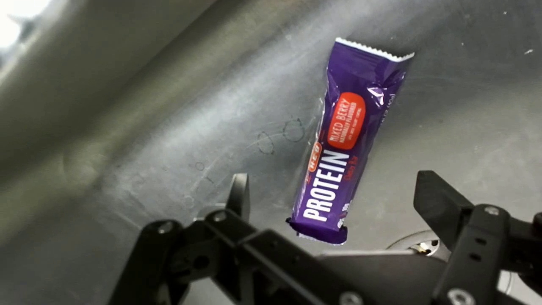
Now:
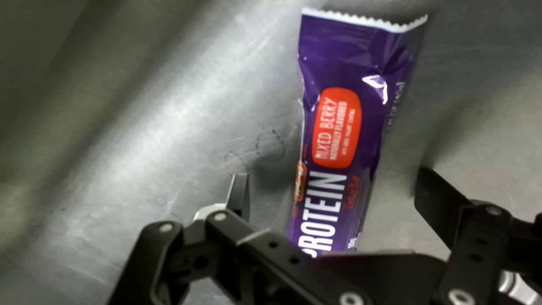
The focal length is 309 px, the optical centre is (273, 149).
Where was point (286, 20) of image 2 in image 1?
[321, 43]
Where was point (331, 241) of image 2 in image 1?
[331, 204]
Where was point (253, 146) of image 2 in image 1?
[281, 129]
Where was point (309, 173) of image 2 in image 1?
[323, 150]
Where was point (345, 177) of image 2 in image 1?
[348, 156]
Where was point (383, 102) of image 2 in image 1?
[380, 106]
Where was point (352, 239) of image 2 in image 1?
[346, 204]
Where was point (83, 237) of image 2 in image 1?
[129, 191]
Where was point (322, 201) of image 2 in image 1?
[329, 173]
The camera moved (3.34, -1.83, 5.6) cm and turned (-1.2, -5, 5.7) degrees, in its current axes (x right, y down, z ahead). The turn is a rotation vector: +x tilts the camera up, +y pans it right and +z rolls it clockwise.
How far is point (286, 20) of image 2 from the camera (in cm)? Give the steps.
Same point in image 1: (321, 43)
Lens distortion: small
Without the rotation = (321, 43) rotated by (1.2, 5, -5.7) degrees = (338, 28)
Disparity in x = 338 - 286 = 52 px
Pixels from centre = 338 - 273 = 65 px
Depth = (focal length * move right - pixels from centre * move ahead) / disparity = (309 * 3.34 - 65 * 5.6) / 52 = (1032.06 - 364) / 52 = 668.06 / 52 = 12.8 cm
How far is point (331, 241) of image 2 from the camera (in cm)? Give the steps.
Same point in image 1: (331, 204)
Lens distortion: small
Without the rotation = (331, 204) rotated by (1.2, 5, -5.7) degrees = (364, 191)
Disparity in y = 191 - 241 = -50 px
Pixels from centre = 191 - 149 = 42 px
Depth = (focal length * move down - pixels from centre * move ahead) / disparity = (309 * (-1.83) - 42 * 5.6) / (-50) = (-565.47 - 235.2) / (-50) = -800.67 / (-50) = 16.0 cm
